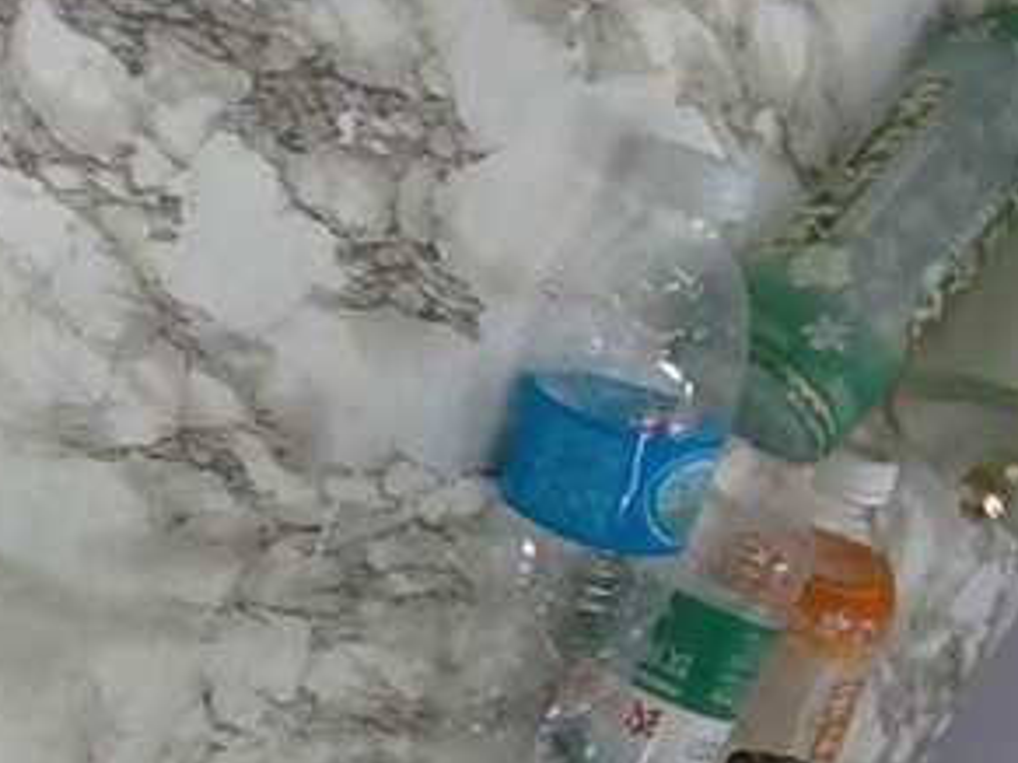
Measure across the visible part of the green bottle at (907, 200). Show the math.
Physical span ≈ 5.7 cm
Edge pixels: (850, 154), (980, 260)
Span in the image = √((980 - 850)² + (260 - 154)²) = 168 px
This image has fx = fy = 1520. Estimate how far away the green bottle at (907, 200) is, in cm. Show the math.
Distance = focal length · physical span / span in the image = 1520 · 5.7 / 168 = 51.6 cm
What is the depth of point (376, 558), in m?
0.478
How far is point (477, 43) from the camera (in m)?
0.408
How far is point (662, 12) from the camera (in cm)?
45.2
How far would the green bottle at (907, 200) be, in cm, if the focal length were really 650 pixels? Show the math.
Distance = focal length · physical span / span in the image = 650 · 5.7 / 168 = 22.1 cm
